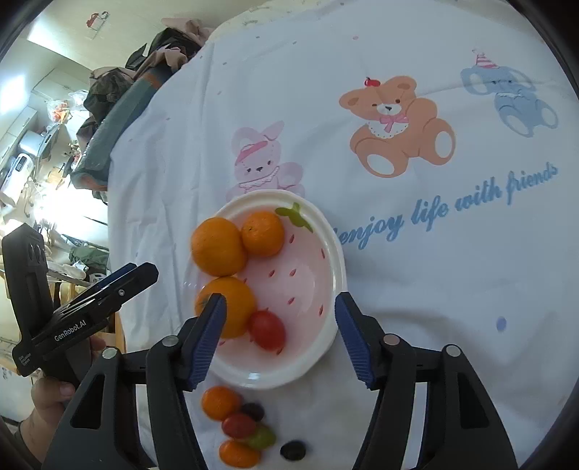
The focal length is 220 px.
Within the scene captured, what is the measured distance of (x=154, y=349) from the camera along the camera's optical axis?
66mm

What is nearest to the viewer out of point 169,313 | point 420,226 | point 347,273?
point 420,226

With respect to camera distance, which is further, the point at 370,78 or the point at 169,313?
the point at 169,313

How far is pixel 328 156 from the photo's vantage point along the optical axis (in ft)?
0.684

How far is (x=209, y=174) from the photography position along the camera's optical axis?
0.308 m

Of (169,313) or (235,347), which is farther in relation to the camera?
(169,313)

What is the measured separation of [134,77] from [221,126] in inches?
24.86

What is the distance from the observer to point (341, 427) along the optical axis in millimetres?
130

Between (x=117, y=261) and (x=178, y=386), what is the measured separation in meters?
0.453

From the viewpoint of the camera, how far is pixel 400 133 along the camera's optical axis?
6.66 inches

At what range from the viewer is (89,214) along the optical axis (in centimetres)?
173.9

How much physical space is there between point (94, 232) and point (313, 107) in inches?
100.16

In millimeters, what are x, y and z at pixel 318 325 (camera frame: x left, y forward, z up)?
(-31, 171, -70)

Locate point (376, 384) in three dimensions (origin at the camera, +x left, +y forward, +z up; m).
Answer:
(-0.032, 0.058, -0.048)

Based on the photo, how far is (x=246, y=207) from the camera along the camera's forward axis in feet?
0.789

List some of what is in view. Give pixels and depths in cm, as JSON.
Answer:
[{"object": "tomato", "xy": [267, 330], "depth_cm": 18.0}, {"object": "cloth", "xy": [416, 289], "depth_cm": 13.7}, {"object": "printed rabbit", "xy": [259, 166], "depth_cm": 26.3}, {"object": "plate", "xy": [335, 253], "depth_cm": 16.9}]

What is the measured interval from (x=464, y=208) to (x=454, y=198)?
1.2cm

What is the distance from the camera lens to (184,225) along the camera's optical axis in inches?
12.09
